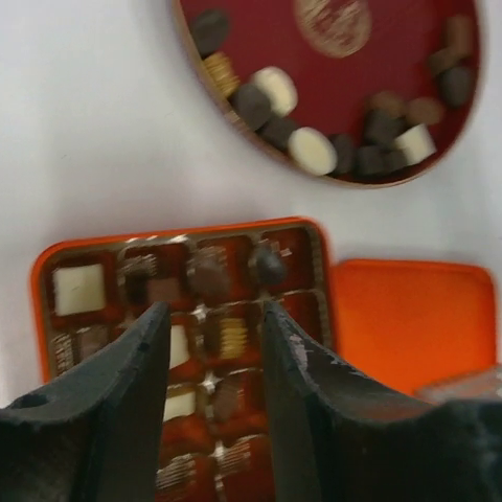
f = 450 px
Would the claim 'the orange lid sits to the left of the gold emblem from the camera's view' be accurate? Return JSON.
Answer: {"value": "no"}
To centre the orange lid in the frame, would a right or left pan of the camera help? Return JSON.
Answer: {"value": "right"}
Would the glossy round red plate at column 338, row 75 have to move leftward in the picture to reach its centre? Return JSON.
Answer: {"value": "yes"}
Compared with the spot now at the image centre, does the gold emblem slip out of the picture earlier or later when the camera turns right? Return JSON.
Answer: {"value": "later"}
